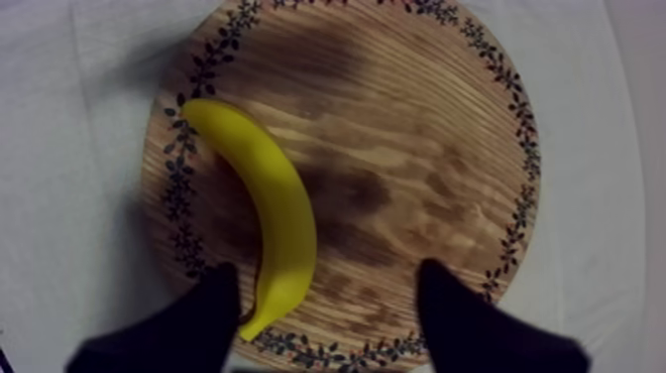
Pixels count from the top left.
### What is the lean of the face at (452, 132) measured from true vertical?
89 degrees

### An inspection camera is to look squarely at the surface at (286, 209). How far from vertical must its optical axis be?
8 degrees

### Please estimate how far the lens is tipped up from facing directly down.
17 degrees

